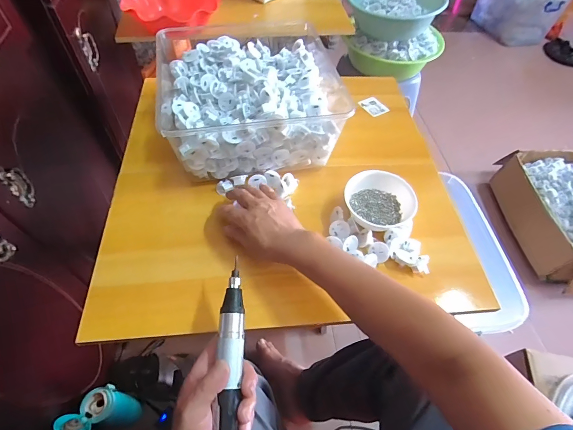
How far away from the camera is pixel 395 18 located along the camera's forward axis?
3.110ft

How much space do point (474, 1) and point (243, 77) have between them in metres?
1.821

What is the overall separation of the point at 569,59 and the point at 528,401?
74.14 inches

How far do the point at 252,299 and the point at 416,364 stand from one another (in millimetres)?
234

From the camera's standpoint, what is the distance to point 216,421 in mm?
357

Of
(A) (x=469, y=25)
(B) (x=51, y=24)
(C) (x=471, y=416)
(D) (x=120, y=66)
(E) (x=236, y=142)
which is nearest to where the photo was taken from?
(C) (x=471, y=416)

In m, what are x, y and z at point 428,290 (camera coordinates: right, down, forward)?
(0.247, 0.131, 0.580)

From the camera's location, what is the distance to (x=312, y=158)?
1.949 ft

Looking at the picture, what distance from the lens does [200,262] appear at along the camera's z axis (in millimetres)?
517

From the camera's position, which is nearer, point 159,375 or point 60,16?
point 60,16

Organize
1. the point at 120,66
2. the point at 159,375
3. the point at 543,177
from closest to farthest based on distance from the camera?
the point at 159,375 → the point at 120,66 → the point at 543,177

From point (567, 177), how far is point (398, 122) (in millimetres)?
703

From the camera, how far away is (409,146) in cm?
67.6

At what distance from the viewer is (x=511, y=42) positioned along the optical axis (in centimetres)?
162.8

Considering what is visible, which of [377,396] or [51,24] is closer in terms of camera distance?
[377,396]

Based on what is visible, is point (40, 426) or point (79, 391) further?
point (79, 391)

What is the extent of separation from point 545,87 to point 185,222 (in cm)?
211.8

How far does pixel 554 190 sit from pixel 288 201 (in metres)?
0.920

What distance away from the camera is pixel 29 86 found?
58.3 cm

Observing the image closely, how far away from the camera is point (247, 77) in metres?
0.582

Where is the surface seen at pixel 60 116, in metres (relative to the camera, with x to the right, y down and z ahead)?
(-0.451, -0.197, 0.667)

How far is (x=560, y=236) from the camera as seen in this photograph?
961 mm

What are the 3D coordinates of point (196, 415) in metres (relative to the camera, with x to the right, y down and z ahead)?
(-0.091, 0.203, 0.339)
